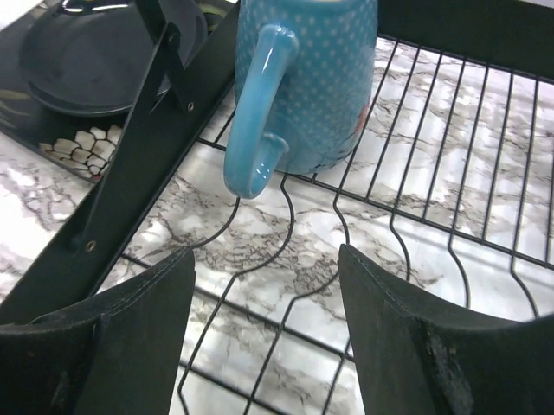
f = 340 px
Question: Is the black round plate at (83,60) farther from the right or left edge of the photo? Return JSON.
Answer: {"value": "right"}

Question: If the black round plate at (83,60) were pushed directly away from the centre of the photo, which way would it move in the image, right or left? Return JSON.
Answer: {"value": "left"}

